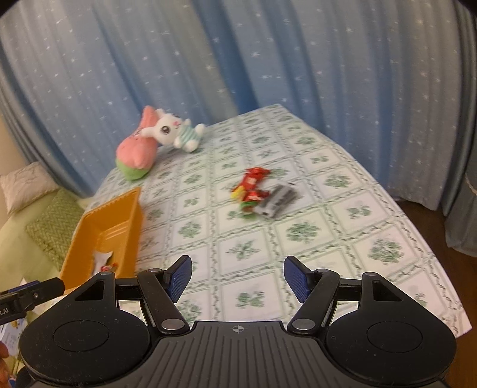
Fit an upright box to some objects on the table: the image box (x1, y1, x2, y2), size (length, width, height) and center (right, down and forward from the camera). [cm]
- gray plastic object: [253, 184, 297, 218]; [8.5, 4.1, 2.0]; [7.0, 1.2, 39.6] cm

